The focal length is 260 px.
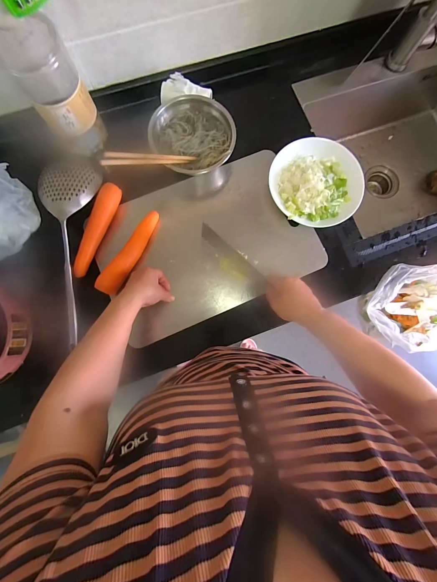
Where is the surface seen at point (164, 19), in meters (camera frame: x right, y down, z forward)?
(-0.097, -0.492, 0.465)

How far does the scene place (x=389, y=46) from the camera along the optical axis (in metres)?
0.578

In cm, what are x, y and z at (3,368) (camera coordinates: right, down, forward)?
(-37.1, 13.4, 44.1)

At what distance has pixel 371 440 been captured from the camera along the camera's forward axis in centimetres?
21.1

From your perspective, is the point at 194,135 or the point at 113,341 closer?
the point at 113,341

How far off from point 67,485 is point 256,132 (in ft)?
2.294

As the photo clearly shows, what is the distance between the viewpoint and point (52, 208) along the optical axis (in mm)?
481

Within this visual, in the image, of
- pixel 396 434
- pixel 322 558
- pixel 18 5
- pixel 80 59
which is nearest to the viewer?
pixel 322 558

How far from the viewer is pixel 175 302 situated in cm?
52.5

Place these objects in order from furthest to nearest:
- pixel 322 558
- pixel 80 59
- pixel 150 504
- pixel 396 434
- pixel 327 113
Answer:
1. pixel 327 113
2. pixel 80 59
3. pixel 396 434
4. pixel 150 504
5. pixel 322 558

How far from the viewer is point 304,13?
54.1 cm

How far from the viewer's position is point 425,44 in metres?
0.566

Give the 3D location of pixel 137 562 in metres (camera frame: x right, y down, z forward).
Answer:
(-0.043, 0.145, 0.137)

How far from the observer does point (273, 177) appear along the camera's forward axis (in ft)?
1.774

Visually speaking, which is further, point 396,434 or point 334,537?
point 396,434

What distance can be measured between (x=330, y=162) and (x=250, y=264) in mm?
283

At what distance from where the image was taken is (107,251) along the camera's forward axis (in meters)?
0.525

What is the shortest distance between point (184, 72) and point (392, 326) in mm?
676

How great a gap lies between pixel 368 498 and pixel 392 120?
1037 millimetres

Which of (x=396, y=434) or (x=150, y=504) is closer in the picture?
(x=150, y=504)

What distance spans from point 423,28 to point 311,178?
404 millimetres

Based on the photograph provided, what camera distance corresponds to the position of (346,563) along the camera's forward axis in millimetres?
134

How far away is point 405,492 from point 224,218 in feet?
1.625
